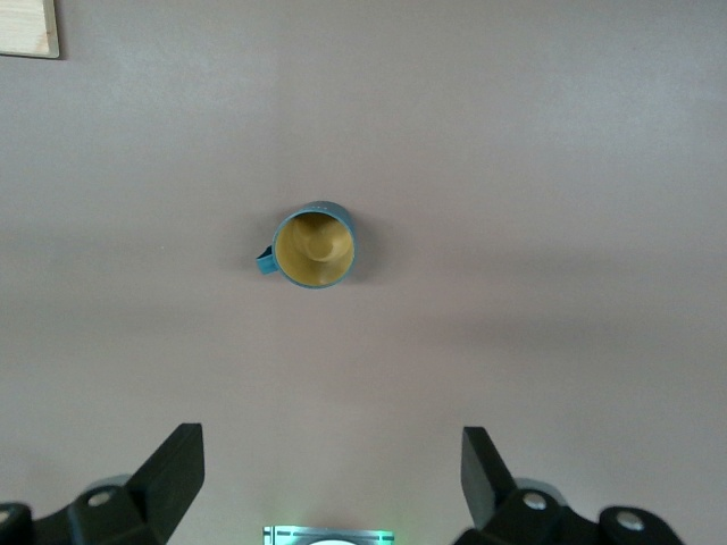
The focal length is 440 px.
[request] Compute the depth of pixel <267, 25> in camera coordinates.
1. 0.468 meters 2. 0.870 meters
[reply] 1
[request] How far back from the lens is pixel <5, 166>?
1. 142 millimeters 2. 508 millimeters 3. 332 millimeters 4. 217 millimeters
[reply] 2
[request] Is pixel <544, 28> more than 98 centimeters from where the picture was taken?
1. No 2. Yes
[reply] 1
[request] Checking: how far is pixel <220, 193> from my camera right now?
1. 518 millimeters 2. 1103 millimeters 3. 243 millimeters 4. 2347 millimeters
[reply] 1
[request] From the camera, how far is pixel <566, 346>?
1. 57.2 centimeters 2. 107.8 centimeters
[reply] 1
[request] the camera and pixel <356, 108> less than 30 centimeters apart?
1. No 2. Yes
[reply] 1
